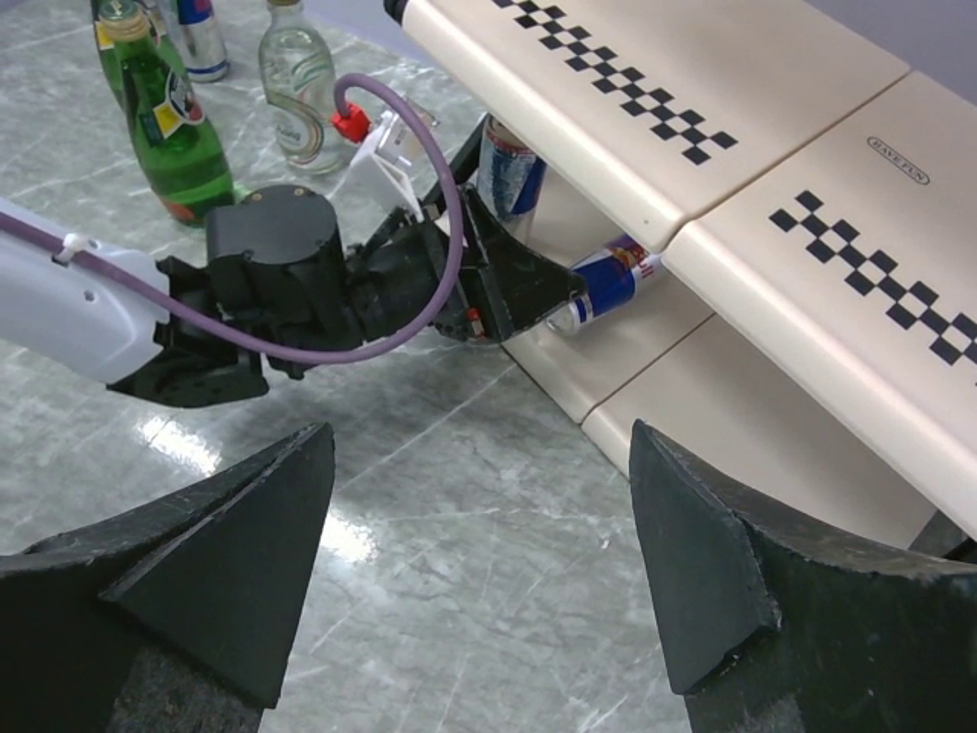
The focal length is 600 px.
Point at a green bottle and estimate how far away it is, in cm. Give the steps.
Position in the image: (177, 148)
Endpoints: (128, 125), (193, 93)
Size in the image = √((193 − 128)² + (125 − 93)²) = 72 px
Physical size ≈ 5.5 cm
Distance from the camera = focal length × physical size ÷ size in the image = 600 × 5.5 ÷ 72 = 45.8 cm
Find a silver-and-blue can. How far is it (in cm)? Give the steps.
Position in the image: (205, 52)
Endpoints: (183, 43), (221, 35)
Size in the image = √((221 − 183)² + (43 − 35)²) = 39 px
Physical size ≈ 3.9 cm
Distance from the camera = focal length × physical size ÷ size in the image = 600 × 3.9 ÷ 39 = 60.0 cm
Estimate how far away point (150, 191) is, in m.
0.572
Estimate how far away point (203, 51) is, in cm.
63.8
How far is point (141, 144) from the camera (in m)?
0.475
